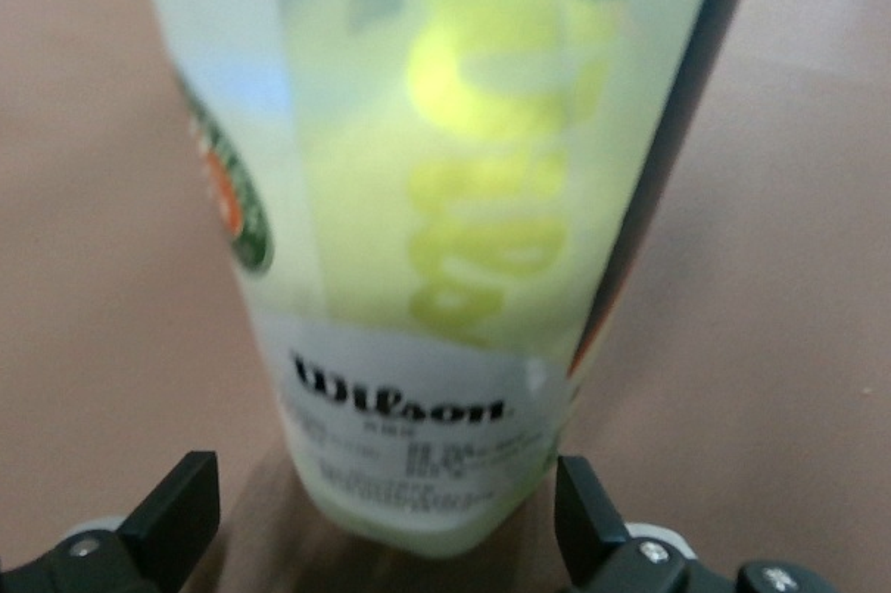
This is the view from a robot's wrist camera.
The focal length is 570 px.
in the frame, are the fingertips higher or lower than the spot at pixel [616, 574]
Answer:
In the frame, the fingertips appear higher than the spot at pixel [616, 574].
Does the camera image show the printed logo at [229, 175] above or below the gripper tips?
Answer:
The printed logo at [229, 175] appears above the gripper tips in the camera image.
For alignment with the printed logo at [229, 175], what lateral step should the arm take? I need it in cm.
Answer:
Should be 1.8 cm left.
